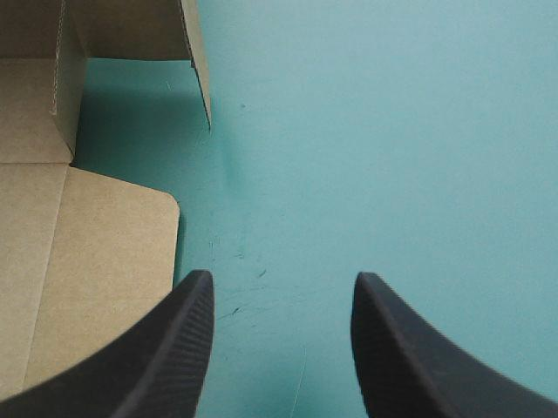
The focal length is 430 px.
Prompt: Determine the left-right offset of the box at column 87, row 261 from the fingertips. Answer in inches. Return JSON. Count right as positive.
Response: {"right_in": -5.6}

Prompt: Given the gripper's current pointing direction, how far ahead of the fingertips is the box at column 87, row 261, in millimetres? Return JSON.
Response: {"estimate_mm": 179}

